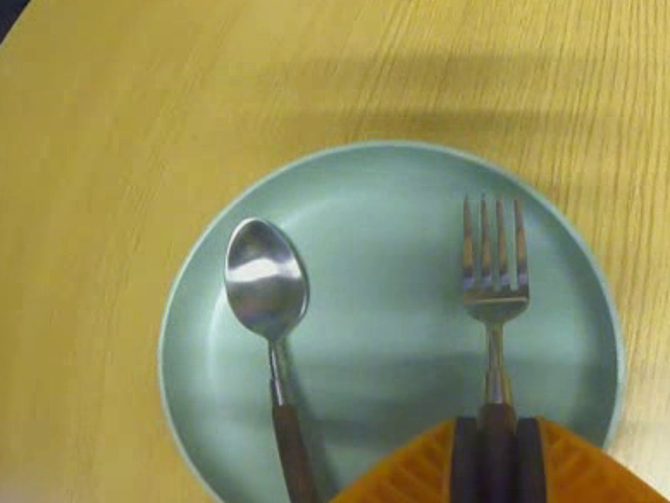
what depth is the pale green plate @ [388, 341] at
Give it in cm. Leave out the unit. 24.1
Looking at this photo, what's the depth of the spot at pixel [374, 395] in cm? Leave out the unit. 23.7
Checking: how far is the pale green plate @ [388, 341] from the spot at pixel [374, 395] in cm? Leave out the unit. 2.7
The spot at pixel [85, 114] is how far from the camera in cm? Leave out the unit. 37.6
